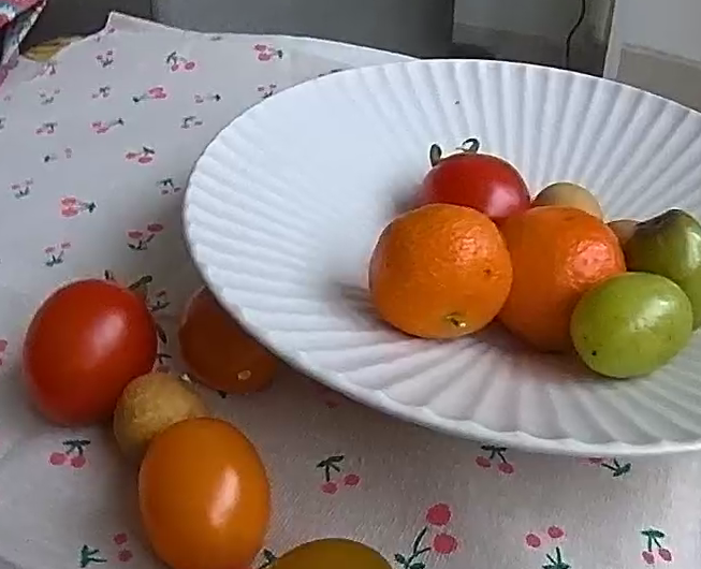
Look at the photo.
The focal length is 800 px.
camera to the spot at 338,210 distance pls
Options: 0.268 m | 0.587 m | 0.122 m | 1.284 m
0.268 m

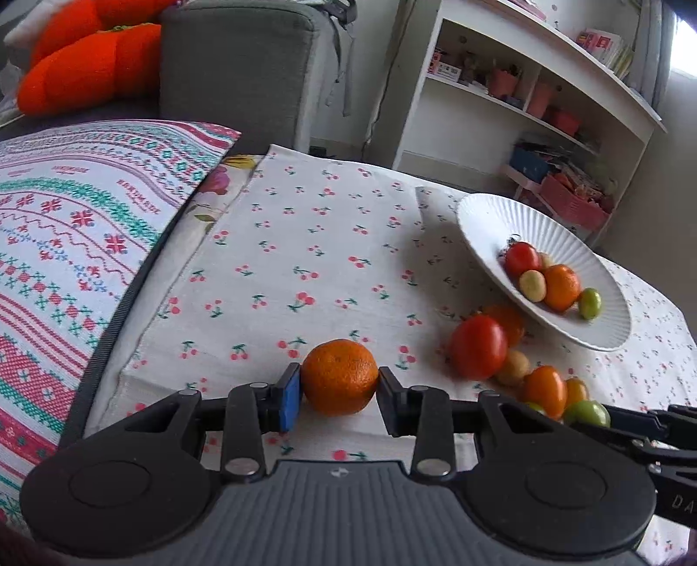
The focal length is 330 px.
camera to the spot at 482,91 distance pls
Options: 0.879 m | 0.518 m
0.879 m

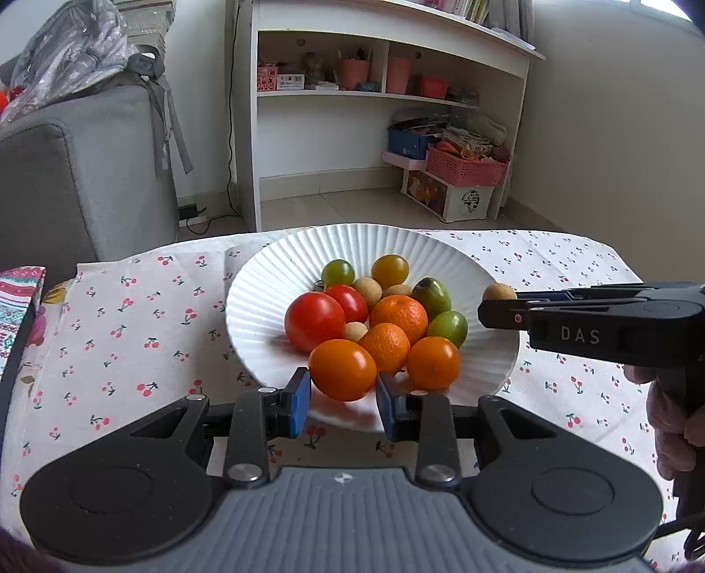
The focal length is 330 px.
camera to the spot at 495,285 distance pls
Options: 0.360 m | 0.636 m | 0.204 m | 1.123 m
0.204 m

